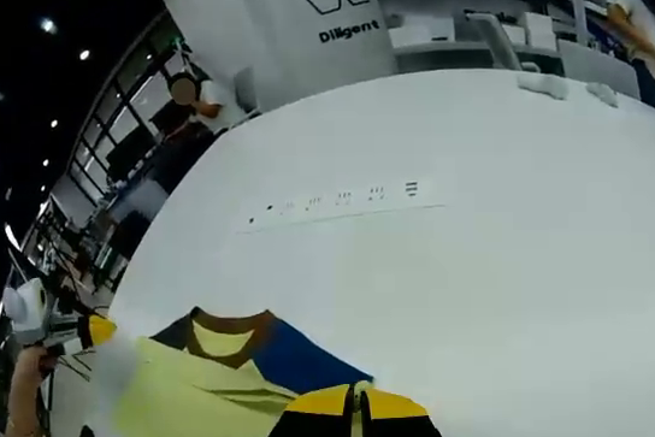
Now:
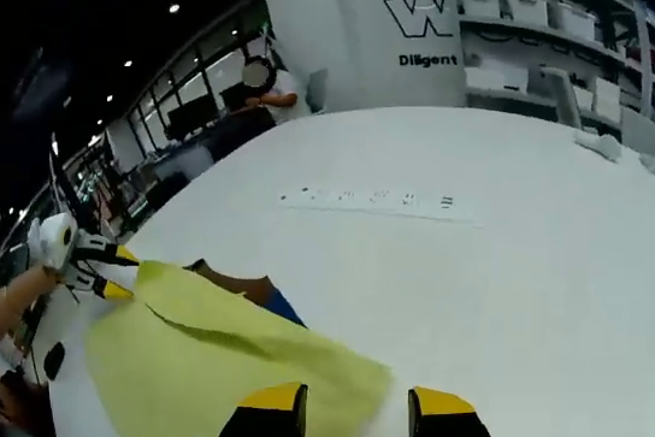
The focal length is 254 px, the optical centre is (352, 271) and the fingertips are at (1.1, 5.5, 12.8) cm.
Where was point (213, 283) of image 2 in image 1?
[215, 332]
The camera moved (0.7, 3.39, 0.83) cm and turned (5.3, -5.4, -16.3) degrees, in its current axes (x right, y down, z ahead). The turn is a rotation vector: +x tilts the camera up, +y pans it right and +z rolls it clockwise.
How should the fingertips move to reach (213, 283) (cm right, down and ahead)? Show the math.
In image 1: (215, 332)
Lens distortion: significant, but it mostly cancels in the depth
Corrected for the turn = (215, 332) rotated by (-5.3, 5.4, 16.3) degrees = (228, 317)
Shift in y = 317 − 283 = 34 px
Pixels from centre = 317 − 271 = 46 px
Depth = (focal length × move down − pixels from centre × move ahead) / shift = (254 × 3.39 − 46 × 0.83) / 34 = (861.06 − 38.18) / 34 = 822.88 / 34 = 24.2 cm
Right of the camera ≈ -14.7 cm
Down from the camera ≈ 1.3 cm
Offset = (right, down, depth) − fingertips = (-14.7, 1.3, 24.2) − (1.1, 5.5, 12.8) = (-15.8, -4.2, 11.4) cm
Between the fingers? no
